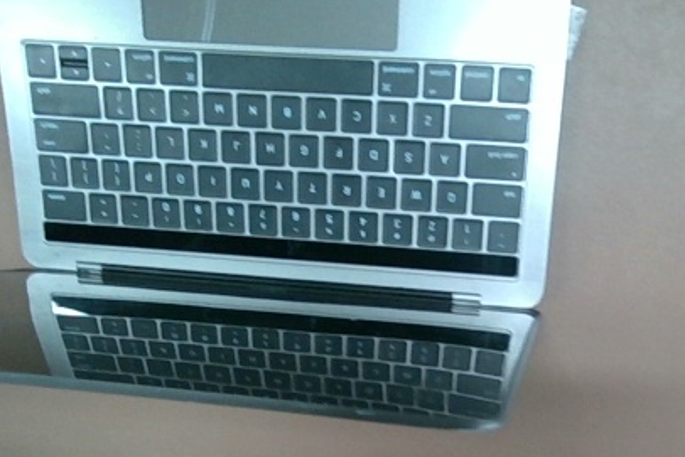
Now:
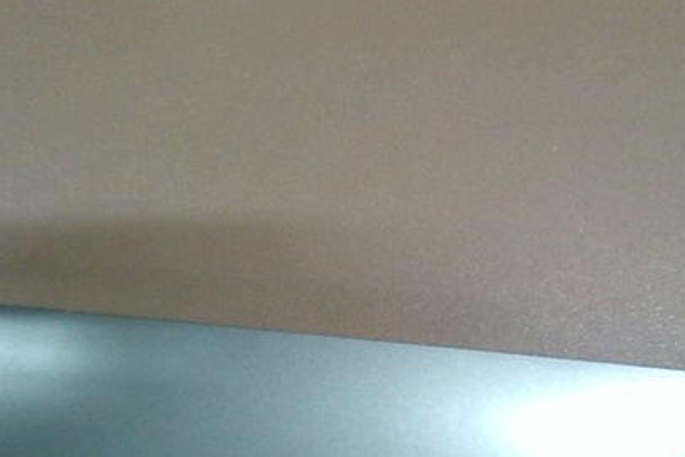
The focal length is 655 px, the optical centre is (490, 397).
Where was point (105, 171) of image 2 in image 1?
out of view
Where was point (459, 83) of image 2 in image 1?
out of view
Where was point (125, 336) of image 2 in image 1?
out of view
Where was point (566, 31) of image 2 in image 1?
out of view
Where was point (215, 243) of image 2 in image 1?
out of view
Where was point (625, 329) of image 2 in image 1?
out of view
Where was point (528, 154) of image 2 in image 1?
out of view
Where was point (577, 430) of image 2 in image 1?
out of view
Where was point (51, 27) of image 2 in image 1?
out of view
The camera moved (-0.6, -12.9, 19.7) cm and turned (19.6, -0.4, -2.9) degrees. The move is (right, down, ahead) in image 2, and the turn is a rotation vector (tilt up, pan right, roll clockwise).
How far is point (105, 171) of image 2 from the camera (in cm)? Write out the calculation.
Match in image 1: out of view, so can't triangulate
Estimated depth ≈ 19.9 cm
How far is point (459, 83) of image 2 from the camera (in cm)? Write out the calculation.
Match in image 1: out of view, so can't triangulate
Estimated depth ≈ 18.7 cm
